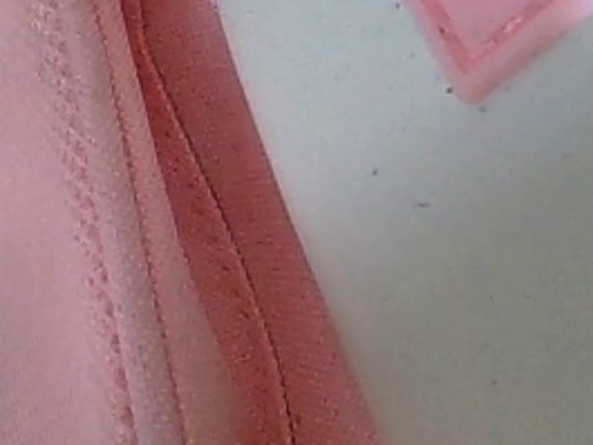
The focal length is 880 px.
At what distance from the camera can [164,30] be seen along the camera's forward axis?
10.1 centimetres

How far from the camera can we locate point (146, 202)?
8.6 centimetres

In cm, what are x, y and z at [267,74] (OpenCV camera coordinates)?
(-0.3, -1.5, 9.0)

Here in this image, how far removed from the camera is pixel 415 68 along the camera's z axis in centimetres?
7.6

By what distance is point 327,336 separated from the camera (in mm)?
86

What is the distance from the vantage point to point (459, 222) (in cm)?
7.3

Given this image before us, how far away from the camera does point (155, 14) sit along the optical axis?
10.2cm

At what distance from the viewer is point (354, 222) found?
8.1cm

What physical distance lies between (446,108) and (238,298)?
1.22 inches

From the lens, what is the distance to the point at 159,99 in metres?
0.10

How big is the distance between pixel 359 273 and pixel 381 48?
0.065 ft

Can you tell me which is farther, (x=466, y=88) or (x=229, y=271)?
(x=229, y=271)

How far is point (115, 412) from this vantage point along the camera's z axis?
78mm

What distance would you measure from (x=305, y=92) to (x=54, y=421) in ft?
0.15

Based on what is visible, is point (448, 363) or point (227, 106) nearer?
point (448, 363)

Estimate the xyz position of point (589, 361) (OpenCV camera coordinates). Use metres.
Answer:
(0.021, 0.010, 0.065)

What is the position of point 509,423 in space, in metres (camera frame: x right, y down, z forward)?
(0.016, 0.016, 0.069)
